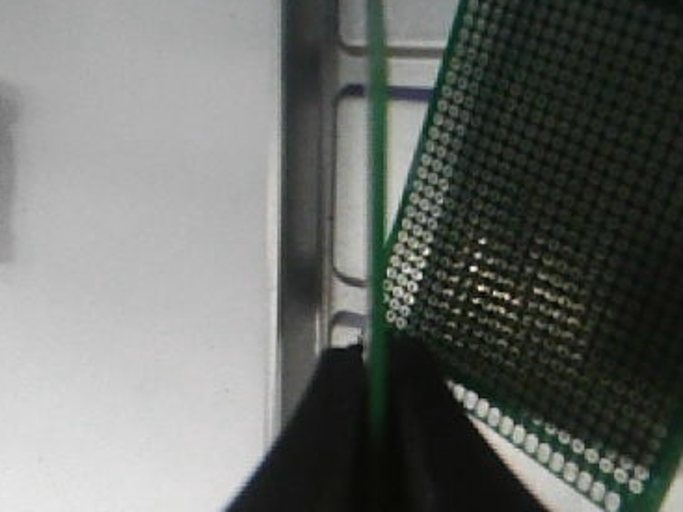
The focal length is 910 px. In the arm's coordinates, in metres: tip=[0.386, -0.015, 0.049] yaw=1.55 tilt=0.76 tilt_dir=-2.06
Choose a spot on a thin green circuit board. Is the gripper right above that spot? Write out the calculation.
Thin green circuit board: pixel (633, 110)
Going straight down, the gripper lands at: (545, 350)
Offset right in the image ≈ 0.015 m
Offset up in the image ≈ 0.038 m
Image right, in the arm's axes = (cos(yaw), sin(yaw)) = (cos(1.55), sin(1.55)) = (0.021, 1.000)
Image up, in the arm's axes = (-sin(yaw), cos(yaw)) = (-1.000, 0.021)
Move = offset right × image right + offset up × image up = 0.015 × (0.021, 1.000) + 0.038 × (-1.000, 0.021) = (-0.038, 0.016) m
Target = tip + move = (0.386, -0.015) + (-0.038, 0.016) = (0.348, 0.001) m
Length of the move = √((-0.038)² + 0.016²) = 0.041 m
Lined up (within 0.02 m)? 0.041 ≥ 0.02, so no
